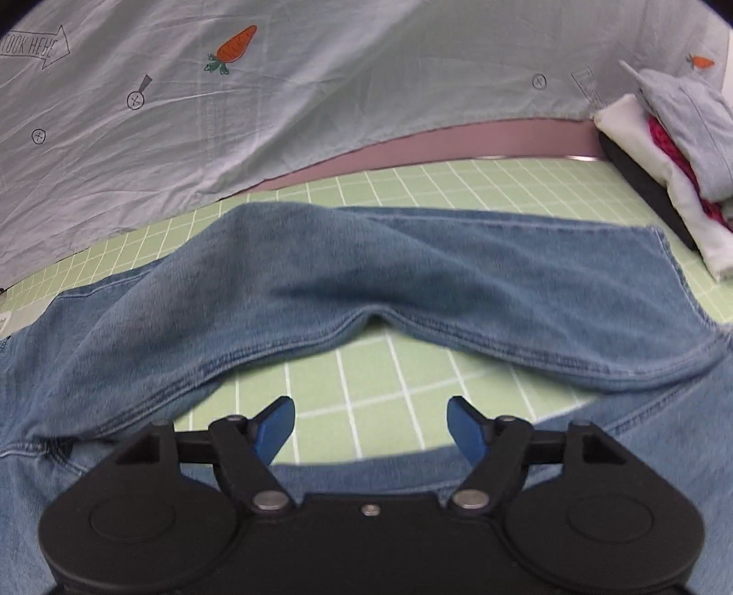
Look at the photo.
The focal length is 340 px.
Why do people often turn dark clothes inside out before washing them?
It helps keep the outside from fading and wearing.
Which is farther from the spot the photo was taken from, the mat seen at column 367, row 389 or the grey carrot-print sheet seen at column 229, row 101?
grey carrot-print sheet
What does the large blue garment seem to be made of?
Denim fabric
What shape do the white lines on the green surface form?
They form a grid of squares.
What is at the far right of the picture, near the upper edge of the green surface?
It is a stack of folded cloth or clothes.
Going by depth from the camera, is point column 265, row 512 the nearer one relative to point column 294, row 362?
yes
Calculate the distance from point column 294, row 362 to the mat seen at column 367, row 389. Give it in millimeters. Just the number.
56
